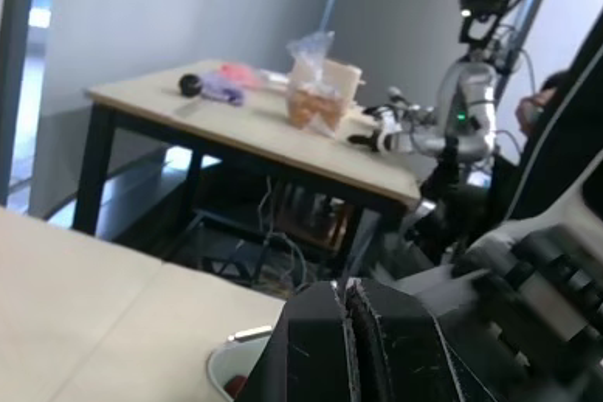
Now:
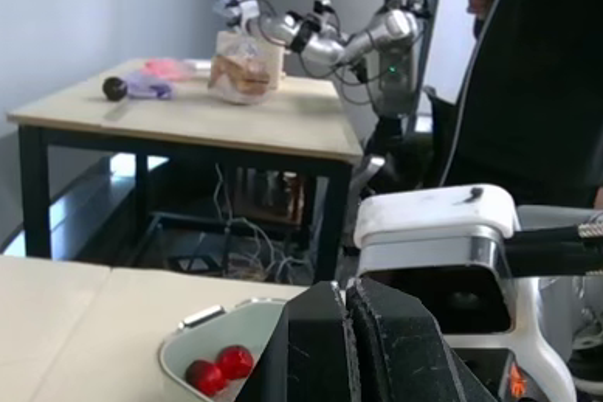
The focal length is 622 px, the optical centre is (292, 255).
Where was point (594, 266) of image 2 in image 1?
moved
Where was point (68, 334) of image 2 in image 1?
[114, 321]
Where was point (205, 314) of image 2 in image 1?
[256, 331]
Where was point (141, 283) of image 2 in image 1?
[189, 284]
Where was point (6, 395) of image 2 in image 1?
[47, 369]
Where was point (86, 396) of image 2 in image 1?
[122, 387]
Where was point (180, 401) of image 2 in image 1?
out of view
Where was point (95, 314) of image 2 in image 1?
[141, 306]
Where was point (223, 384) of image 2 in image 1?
out of view
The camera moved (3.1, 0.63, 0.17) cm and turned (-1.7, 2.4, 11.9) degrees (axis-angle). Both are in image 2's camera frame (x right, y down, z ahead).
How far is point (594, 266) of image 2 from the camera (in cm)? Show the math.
In image 1: it moved, so can't triangulate
Estimated depth ≈ 15.0 cm
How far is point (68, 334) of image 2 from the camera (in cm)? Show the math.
In image 1: (114, 321)
Lens distortion: small
With the camera's turn undone = (114, 321) rotated by (1.7, -2.4, -11.9) degrees = (102, 341)
Parallax in x = 102 − 68 = 34 px
Pixels from centre = 102 − 292 = -190 px
Depth = (focal length × move right − pixels from centre × move ahead) / parallax = (622 × 3.1 − (-190) × 0.17) / 34 = (1928.2 − (-32.3)) / 34 = 1960.5 / 34 = 57.7 cm
